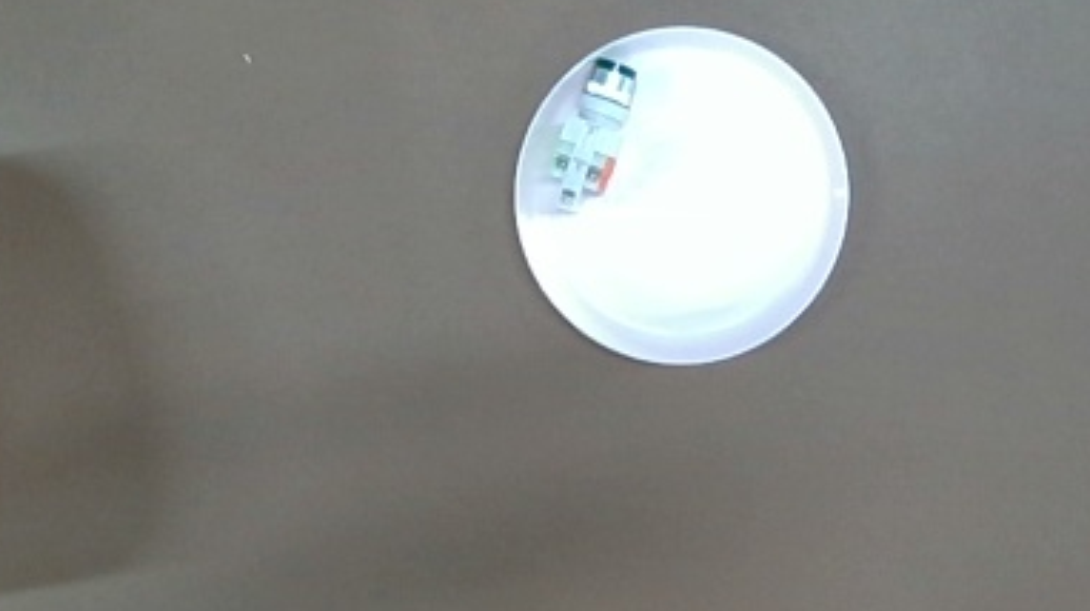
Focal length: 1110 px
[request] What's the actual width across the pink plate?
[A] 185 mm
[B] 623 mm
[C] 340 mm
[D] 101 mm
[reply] A
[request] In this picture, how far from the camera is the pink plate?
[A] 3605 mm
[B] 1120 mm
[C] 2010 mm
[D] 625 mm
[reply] D
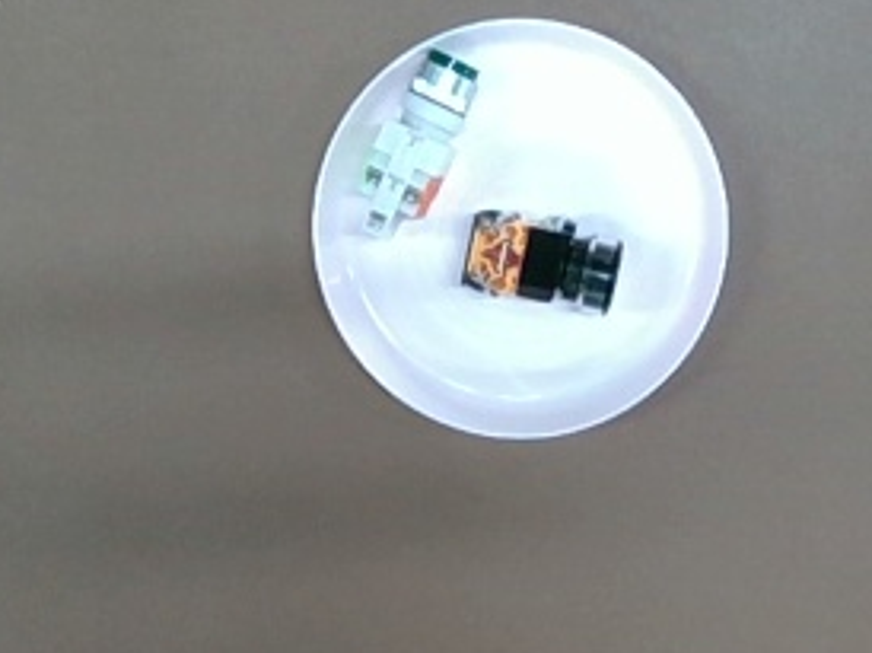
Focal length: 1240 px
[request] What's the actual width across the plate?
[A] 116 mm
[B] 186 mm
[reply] B
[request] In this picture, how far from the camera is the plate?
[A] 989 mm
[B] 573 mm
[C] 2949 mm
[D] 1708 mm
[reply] B
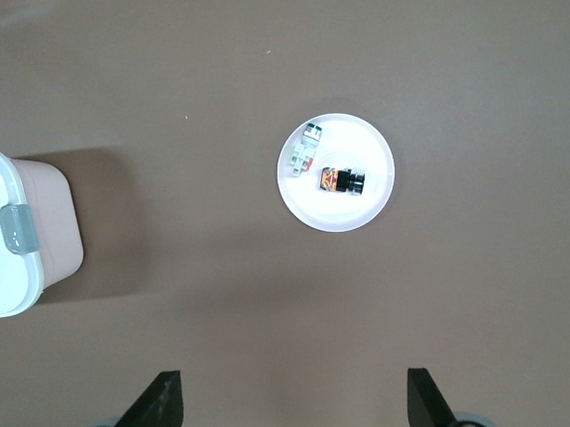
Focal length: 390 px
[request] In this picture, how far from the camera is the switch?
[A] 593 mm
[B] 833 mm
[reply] A
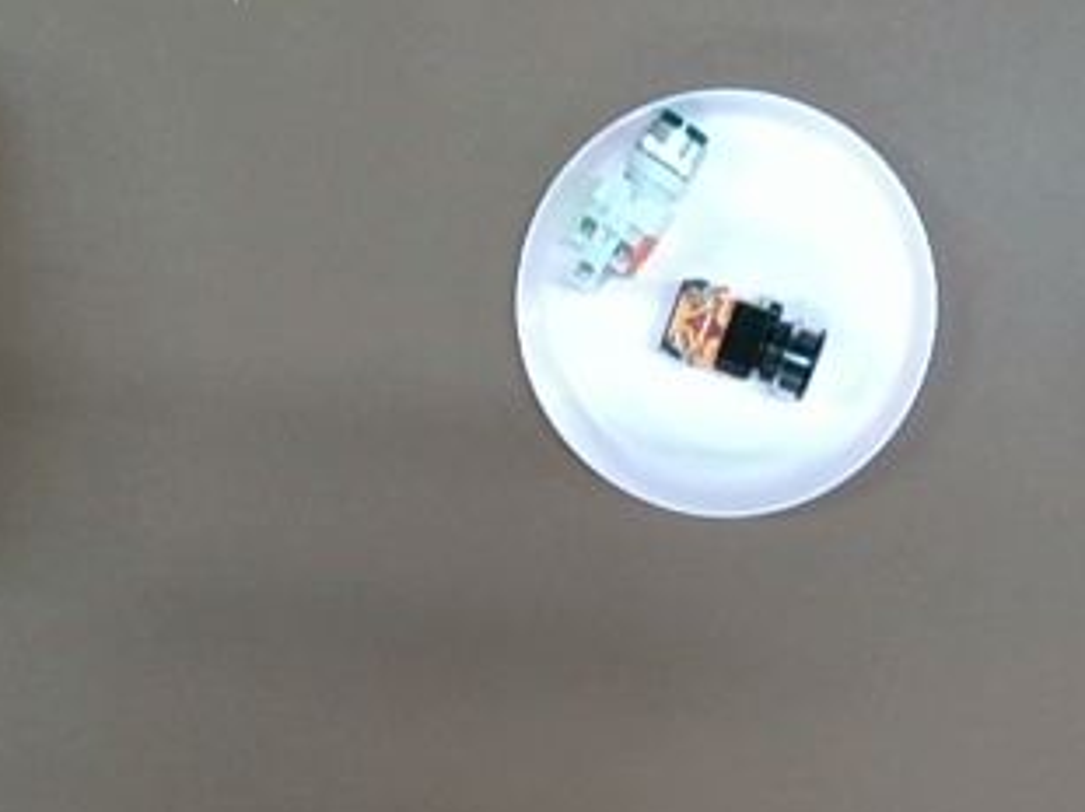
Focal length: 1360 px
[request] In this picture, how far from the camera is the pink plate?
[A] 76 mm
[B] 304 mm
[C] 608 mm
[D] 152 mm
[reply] C
